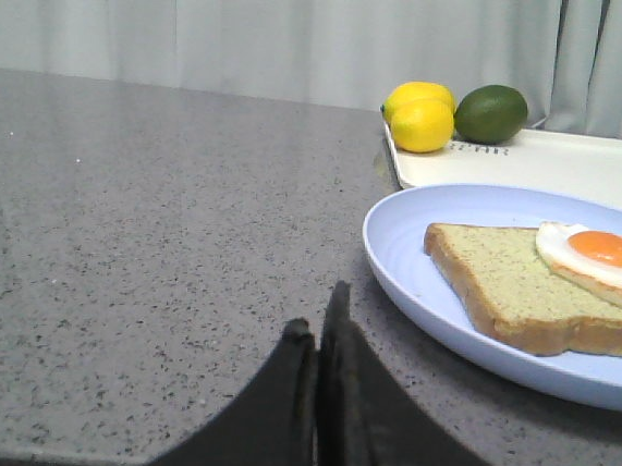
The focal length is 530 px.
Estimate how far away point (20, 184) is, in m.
0.394
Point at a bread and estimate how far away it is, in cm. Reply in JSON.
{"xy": [519, 304], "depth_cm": 25.9}
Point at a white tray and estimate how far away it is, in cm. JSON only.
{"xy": [589, 168], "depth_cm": 58.7}
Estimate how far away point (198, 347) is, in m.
0.243
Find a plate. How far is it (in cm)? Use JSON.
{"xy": [606, 381], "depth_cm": 19.9}
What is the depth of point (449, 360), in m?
0.253
